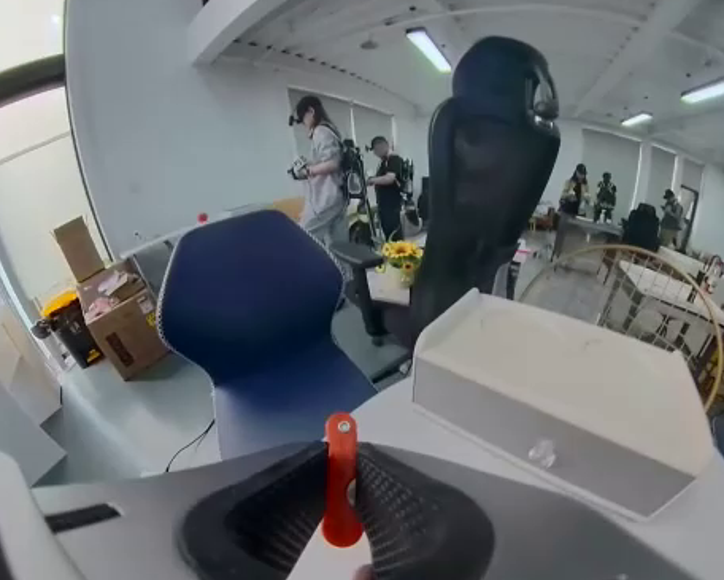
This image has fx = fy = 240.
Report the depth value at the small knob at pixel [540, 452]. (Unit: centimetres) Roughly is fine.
13 cm
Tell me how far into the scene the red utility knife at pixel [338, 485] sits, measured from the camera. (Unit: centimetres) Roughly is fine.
9 cm
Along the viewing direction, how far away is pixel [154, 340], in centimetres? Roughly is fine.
130 cm
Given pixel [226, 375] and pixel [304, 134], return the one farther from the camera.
pixel [304, 134]
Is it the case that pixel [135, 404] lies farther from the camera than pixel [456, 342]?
yes
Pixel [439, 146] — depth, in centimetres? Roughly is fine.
39 cm
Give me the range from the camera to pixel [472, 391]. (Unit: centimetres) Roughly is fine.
16 cm
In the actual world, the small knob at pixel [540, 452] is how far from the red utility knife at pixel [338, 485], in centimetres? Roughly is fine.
15 cm
